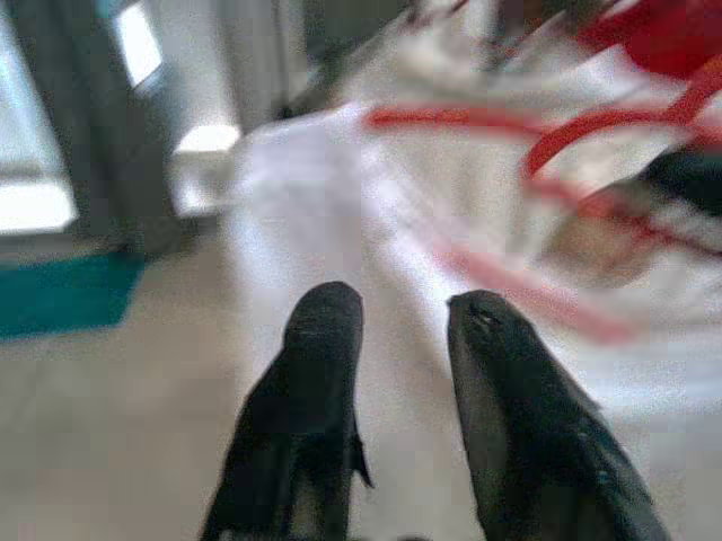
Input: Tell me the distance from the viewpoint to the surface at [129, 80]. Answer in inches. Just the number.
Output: 40.0
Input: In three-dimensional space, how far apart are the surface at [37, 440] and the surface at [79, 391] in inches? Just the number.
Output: 4.4
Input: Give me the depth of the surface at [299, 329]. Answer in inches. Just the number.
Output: 3.0
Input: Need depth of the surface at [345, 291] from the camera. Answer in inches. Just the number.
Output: 3.7
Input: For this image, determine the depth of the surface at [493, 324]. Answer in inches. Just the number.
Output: 3.2
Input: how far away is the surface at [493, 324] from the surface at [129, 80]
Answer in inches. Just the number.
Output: 45.9
